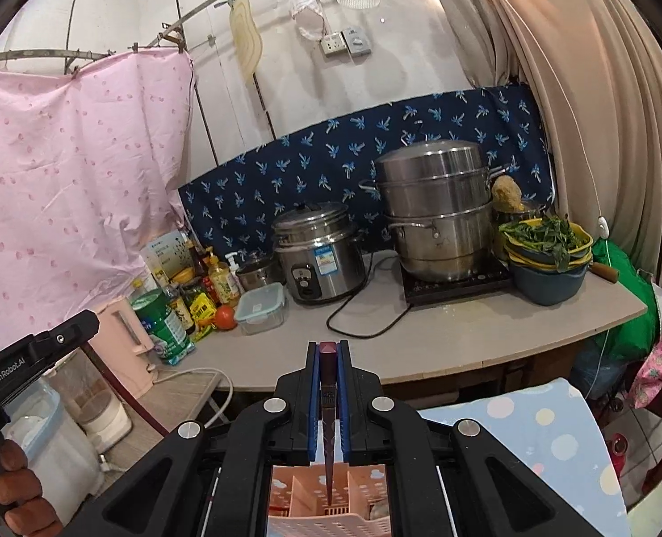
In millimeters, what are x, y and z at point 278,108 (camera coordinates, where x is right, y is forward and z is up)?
(-203, 950, 635)

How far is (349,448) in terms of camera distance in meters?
0.060

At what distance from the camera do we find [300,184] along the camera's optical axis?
95.2cm

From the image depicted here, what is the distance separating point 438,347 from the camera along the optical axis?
1.642 feet

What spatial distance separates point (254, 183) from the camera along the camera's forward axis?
0.979m

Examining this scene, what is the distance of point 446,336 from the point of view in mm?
522

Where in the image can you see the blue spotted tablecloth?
(550,434)

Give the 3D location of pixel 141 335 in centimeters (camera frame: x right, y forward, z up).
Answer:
(-45.8, 54.1, -15.5)

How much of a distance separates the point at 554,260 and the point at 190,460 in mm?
603

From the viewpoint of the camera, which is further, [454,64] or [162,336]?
[454,64]

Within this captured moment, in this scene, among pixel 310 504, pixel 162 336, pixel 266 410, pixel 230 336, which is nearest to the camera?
pixel 266 410

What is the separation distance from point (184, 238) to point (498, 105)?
132.6 cm

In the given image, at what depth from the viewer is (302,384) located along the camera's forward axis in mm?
88

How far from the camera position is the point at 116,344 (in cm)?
49.8

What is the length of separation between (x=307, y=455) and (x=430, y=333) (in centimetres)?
54.0

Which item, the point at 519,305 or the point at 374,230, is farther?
the point at 374,230

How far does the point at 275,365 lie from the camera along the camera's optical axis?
1.941 feet

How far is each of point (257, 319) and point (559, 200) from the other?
3.398 feet
